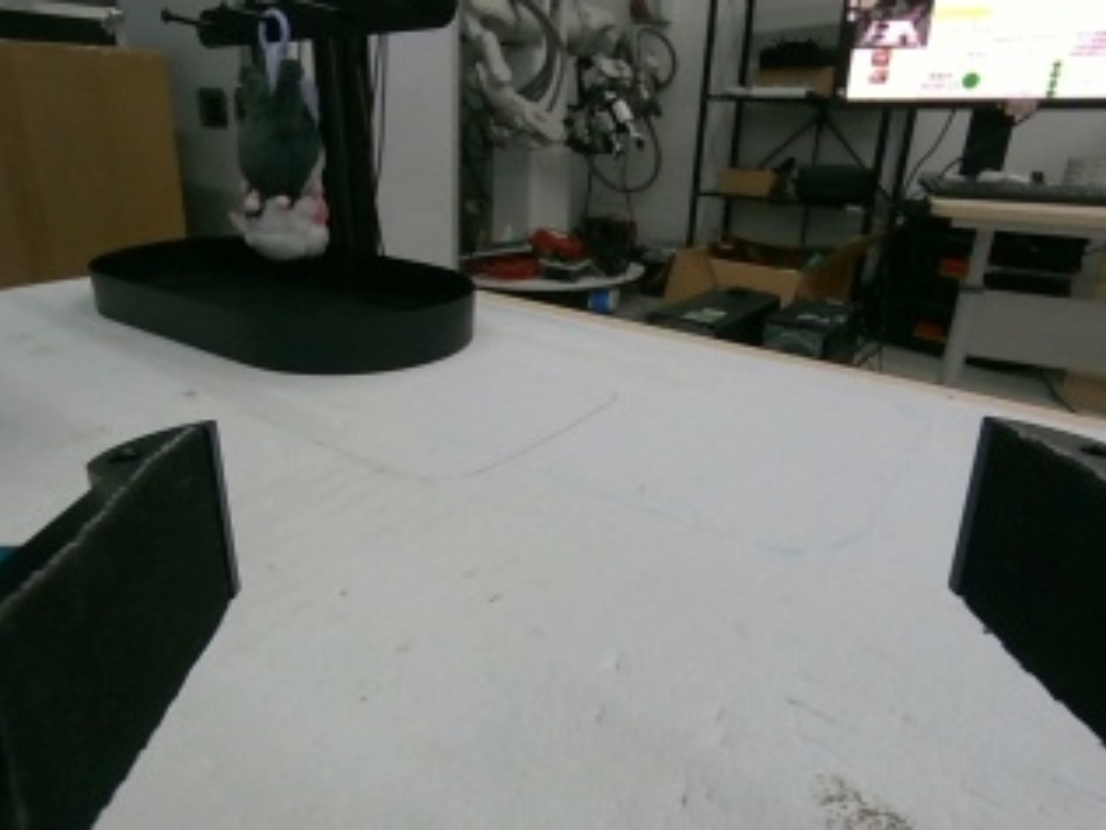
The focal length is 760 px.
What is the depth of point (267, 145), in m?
0.483
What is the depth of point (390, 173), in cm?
221.3
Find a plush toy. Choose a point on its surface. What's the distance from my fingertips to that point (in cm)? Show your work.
Where the fingertips would meet: pixel (571, 463), depth ≈ 11.2 cm
Plush toy: pixel (281, 218), depth ≈ 49.8 cm
Ahead = object depth − fingertip depth = 49.8 − 11.2 = 38.6 cm
Right of the fingertips ≈ -15.9 cm
Down from the fingertips ≈ -13.8 cm
Straight-line distance = √(ahead² + right² + down²) = √(38.6² + (-15.9)² + (-13.8)²) = 44.0 cm
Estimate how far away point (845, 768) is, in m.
0.168
